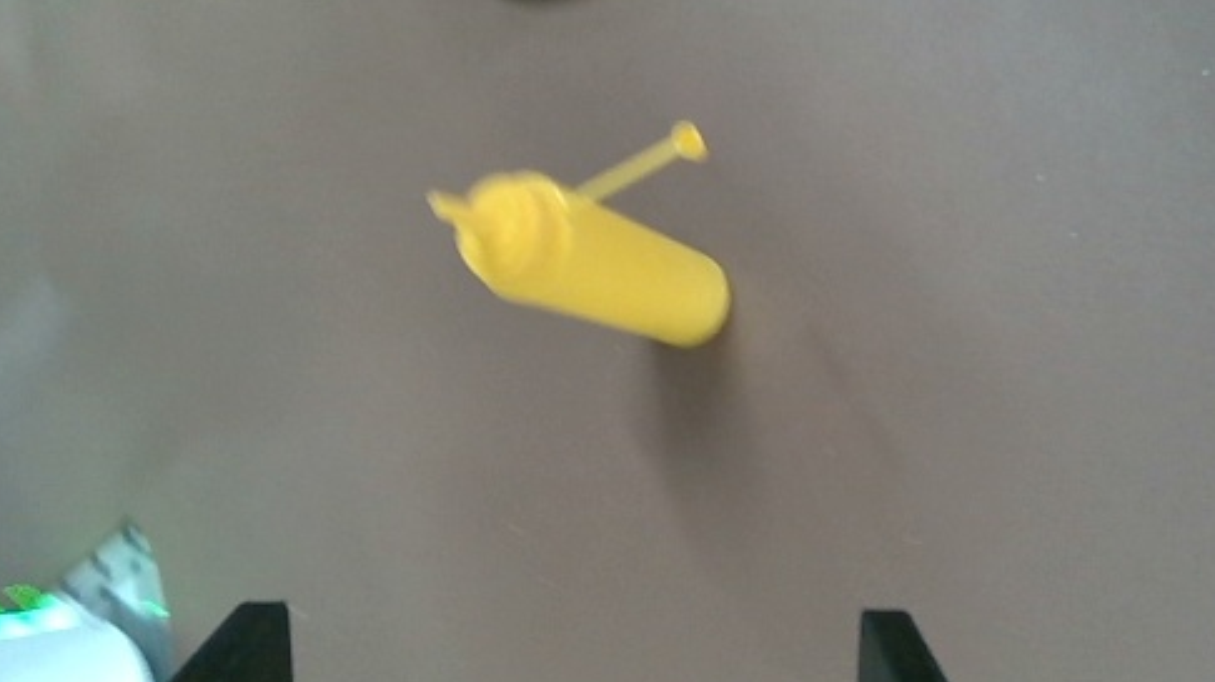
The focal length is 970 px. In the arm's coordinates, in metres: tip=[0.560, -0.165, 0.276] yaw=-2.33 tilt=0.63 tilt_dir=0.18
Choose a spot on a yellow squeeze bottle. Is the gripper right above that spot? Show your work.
Yellow squeeze bottle: pixel (544, 241)
Spot straight below the gripper: (959, 556)
Offset right in the picture ≈ -0.102 m
Offset up in the picture ≈ 0.115 m
Picture right, in the arm's axes = (cos(yaw), sin(yaw)) = (cos(-2.33), sin(-2.33)) = (-0.688, -0.725)
Picture up, in the arm's axes = (-sin(yaw), cos(yaw)) = (0.725, -0.688)
Move = offset right × picture right + offset up × picture up = -0.102 × (-0.688, -0.725) + 0.115 × (0.725, -0.688) = (0.154, -0.005) m
Goal = tip + move = (0.560, -0.165) + (0.154, -0.005) = (0.714, -0.170) m
Distance to move = √(0.154² + (-0.005)²) = 0.154 m
Lined up (within 0.02 m)? 0.154 ≥ 0.02, so no
